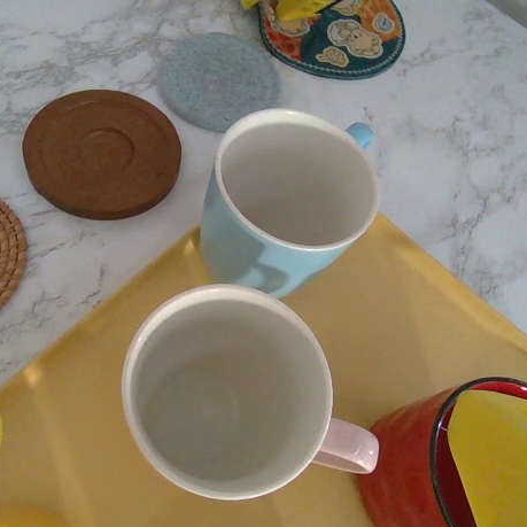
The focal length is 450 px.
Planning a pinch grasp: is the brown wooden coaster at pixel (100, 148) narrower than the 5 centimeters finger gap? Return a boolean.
False

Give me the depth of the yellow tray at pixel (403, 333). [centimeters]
Looks like 30.8 centimeters.

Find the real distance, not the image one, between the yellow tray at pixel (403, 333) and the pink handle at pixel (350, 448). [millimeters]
Close to 148 millimeters.

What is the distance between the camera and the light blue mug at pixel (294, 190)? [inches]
Looks like 10.7 inches.

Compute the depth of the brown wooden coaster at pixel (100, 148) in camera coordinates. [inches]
Around 12.6 inches.

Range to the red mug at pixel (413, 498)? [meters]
It's 0.200 meters away.

